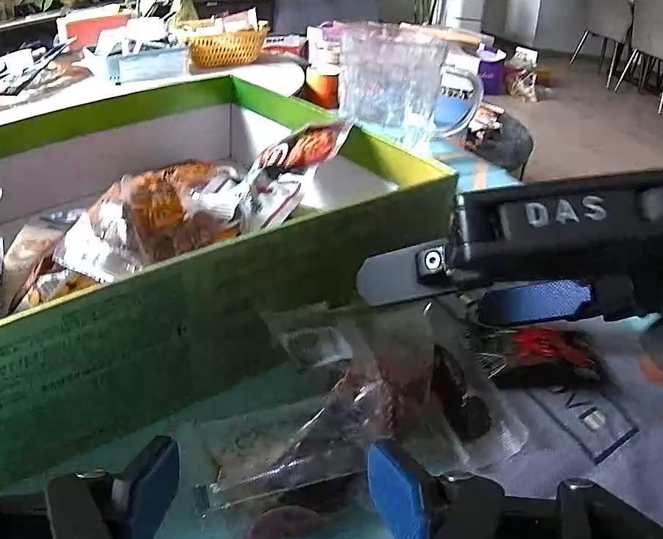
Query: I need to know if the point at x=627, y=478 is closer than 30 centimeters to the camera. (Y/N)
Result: Y
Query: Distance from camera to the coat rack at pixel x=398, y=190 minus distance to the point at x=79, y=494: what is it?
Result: coat rack not found
